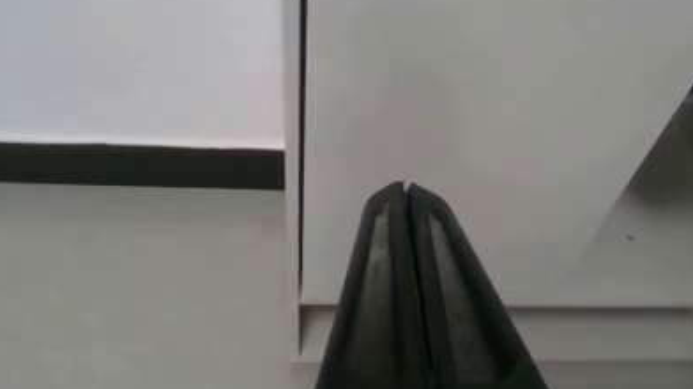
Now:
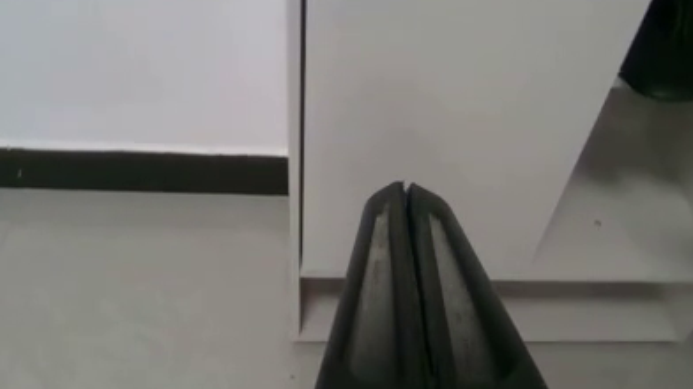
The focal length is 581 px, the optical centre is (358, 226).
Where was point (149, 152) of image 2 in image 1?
[133, 145]
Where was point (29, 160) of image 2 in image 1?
[0, 152]
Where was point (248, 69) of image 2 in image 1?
[242, 56]
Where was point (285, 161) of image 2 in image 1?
[282, 160]
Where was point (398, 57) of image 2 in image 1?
[421, 78]
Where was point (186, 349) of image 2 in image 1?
[175, 370]
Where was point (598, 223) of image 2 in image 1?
[633, 239]
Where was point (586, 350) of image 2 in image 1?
[609, 371]
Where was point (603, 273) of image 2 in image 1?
[638, 298]
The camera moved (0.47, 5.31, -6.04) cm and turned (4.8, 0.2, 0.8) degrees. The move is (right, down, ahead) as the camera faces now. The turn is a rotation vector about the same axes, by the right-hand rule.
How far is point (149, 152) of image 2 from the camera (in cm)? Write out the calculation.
Same point in image 1: (133, 145)
Lens distortion: small
Without the rotation = (133, 145) rotated by (-4.8, -0.2, -0.8) degrees = (132, 197)
Disparity in y = 197 - 152 = 45 px
Pixels from centre = 197 - 226 = -29 px
Depth = (focal length × move down - pixels from centre × move ahead) / disparity = (581 × 5.31 - (-29) × (-6.04)) / 45 = (3085.11 - 175.16) / 45 = 2909.95 / 45 = 64.7 cm
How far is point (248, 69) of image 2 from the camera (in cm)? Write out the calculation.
Same point in image 1: (242, 56)
Lens distortion: small
Without the rotation = (242, 56) rotated by (-4.8, -0.2, -0.8) degrees = (240, 109)
Disparity in y = 109 - 69 = 40 px
Pixels from centre = 109 - 226 = -117 px
Depth = (focal length × move down - pixels from centre × move ahead) / disparity = (581 × 5.31 - (-117) × (-6.04)) / 40 = (3085.11 - 706.68) / 40 = 2378.43 / 40 = 59.5 cm
